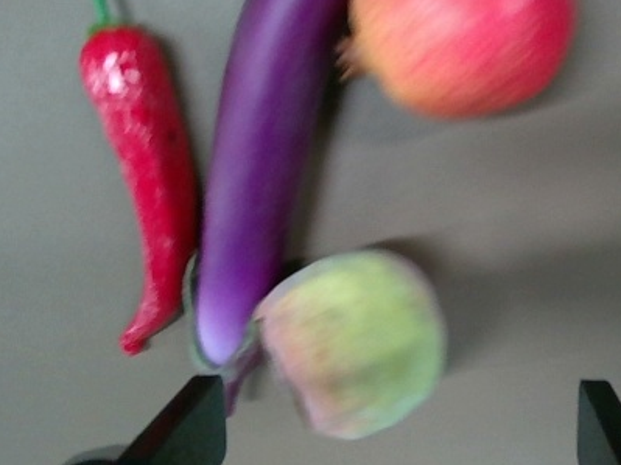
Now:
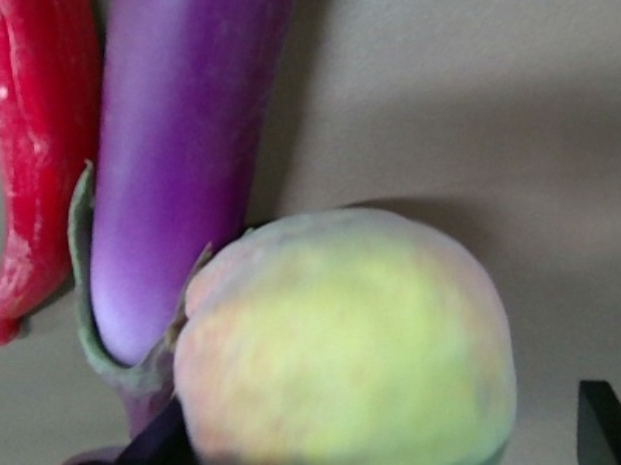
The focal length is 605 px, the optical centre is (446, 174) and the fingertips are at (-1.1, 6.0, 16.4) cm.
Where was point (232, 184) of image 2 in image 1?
[273, 264]
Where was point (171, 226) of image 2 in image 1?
[241, 288]
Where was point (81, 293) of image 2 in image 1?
[192, 324]
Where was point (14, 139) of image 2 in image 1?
[154, 240]
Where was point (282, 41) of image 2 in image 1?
[298, 186]
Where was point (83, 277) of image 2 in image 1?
[193, 315]
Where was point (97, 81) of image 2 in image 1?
[196, 205]
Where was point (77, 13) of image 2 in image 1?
[186, 169]
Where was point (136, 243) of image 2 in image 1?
[222, 297]
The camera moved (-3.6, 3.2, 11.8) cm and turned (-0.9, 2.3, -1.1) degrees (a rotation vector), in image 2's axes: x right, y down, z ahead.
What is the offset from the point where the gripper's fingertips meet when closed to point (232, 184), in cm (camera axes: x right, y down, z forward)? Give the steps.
Same point in image 1: (273, 264)
Lens distortion: small
With the camera's turn undone = (273, 264) rotated by (0.9, -2.3, 1.1) degrees = (245, 252)
Parallax in y = 252 − 184 = 68 px
Pixels from centre = 252 − 174 = 78 px
Depth = (focal length × move down − pixels from centre × move ahead) / parallax = (605 × 3.2 − 78 × 11.8) / 68 = (1936 − 920.4) / 68 = 1015.6 / 68 = 14.9 cm
Right of the camera = (x − centre x) × depth / focal length = (232 − 446) × 14.9 / 605 = -5.3 cm
Down from the camera = (y − centre y) × depth / focal length = (184 − 174) × 14.9 / 605 = 0.2 cm
Offset = (right, down, depth) − fingertips = (-5.3, 0.2, 14.9) − (-1.1, 6.0, 16.4) = (-4.2, -5.8, -1.5) cm
If I closed now, would that point be between the fingertips? no
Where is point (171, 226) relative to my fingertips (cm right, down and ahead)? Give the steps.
Same point in image 1: (241, 288)
Lens distortion: small
With the camera's turn undone = (241, 288) rotated by (0.9, -2.3, 1.1) degrees = (212, 276)
Parallax in y = 276 − 226 = 50 px
Pixels from centre = 276 − 174 = 102 px
Depth = (focal length × move down − pixels from centre × move ahead) / parallax = (605 × 3.2 − 102 × 11.8) / 50 = (1936 − 1203.6) / 50 = 732.4 / 50 = 14.6 cm
Right of the camera = (x − centre x) × depth / focal length = (171 − 446) × 14.6 / 605 = -6.6 cm
Down from the camera = (y − centre y) × depth / focal length = (226 − 174) × 14.6 / 605 = 1.3 cm
Offset = (right, down, depth) − fingertips = (-6.6, 1.3, 14.6) − (-1.1, 6.0, 16.4) = (-5.5, -4.7, -1.8) cm
If I closed now, would that point be between the fingertips? no
